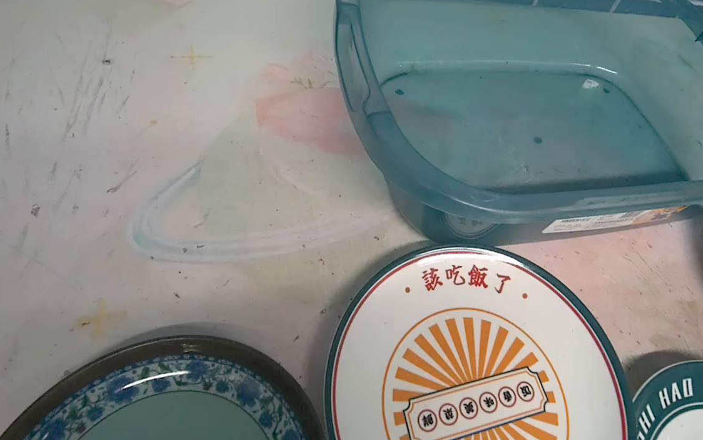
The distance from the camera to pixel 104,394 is 0.23 m.
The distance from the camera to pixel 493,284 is 0.28 m.
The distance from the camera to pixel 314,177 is 0.33 m.
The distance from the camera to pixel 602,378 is 0.24 m.
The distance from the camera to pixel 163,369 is 0.24 m.
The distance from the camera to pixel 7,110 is 0.34 m.
